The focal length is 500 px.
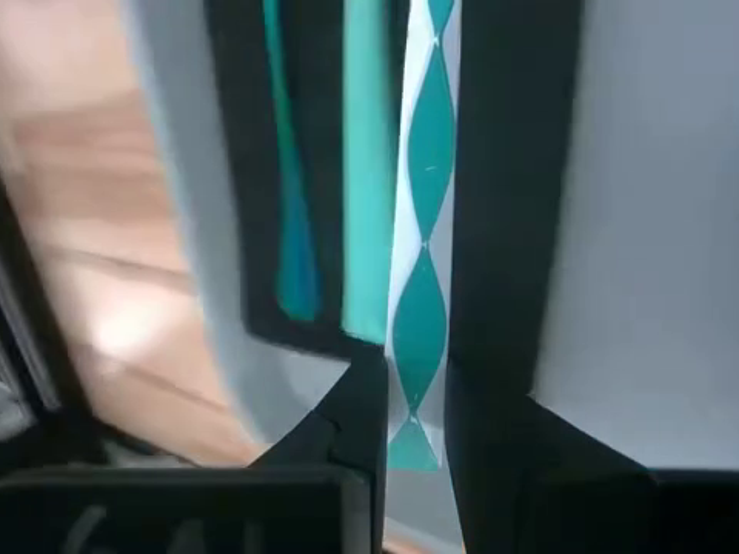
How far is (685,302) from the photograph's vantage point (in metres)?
0.139

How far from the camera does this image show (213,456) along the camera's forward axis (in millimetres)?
307

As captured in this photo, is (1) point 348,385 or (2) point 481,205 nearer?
(1) point 348,385

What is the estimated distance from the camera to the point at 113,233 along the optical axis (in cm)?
26.3

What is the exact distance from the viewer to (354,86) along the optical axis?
0.142 meters

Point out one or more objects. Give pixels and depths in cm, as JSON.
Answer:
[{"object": "teal-and-white handle", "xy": [421, 231], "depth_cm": 9.9}]

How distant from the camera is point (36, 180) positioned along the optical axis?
28.0cm

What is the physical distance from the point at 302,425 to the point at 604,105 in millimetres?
113

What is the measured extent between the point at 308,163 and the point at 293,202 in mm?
15

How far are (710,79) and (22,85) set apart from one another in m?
0.294

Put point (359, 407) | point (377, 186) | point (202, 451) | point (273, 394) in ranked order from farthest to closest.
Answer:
1. point (202, 451)
2. point (273, 394)
3. point (377, 186)
4. point (359, 407)

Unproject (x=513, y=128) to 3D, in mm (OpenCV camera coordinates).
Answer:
(40, -41, 139)

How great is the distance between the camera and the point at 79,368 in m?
0.353

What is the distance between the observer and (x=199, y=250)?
0.197 metres

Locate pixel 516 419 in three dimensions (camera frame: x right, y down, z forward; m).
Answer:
(0.021, 0.020, 0.072)

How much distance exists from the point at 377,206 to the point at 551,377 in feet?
0.270

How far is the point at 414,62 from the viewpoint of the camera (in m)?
0.093

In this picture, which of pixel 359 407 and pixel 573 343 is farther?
pixel 573 343
